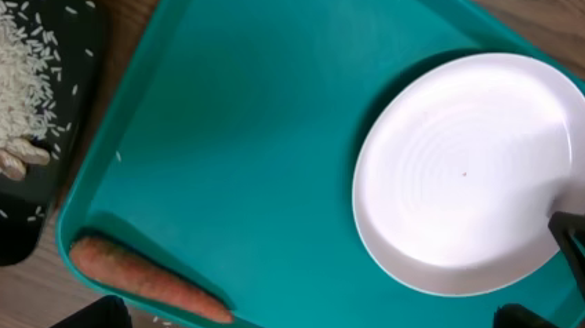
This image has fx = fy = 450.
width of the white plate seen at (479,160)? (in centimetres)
approximately 18.9 cm

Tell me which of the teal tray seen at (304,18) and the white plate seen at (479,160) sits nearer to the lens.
the teal tray

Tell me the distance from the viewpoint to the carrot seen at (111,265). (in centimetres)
approximately 30.5 cm

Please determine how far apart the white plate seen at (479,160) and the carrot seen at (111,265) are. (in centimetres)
approximately 27.3 cm

